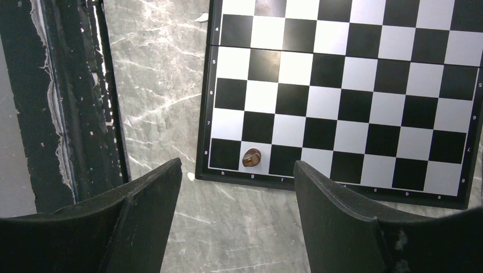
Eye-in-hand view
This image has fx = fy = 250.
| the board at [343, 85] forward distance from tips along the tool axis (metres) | 0.115 |
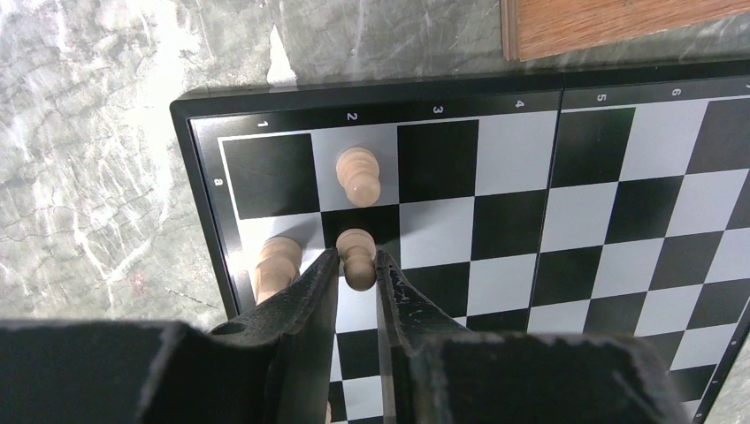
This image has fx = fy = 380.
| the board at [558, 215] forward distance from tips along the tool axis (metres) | 0.025 |
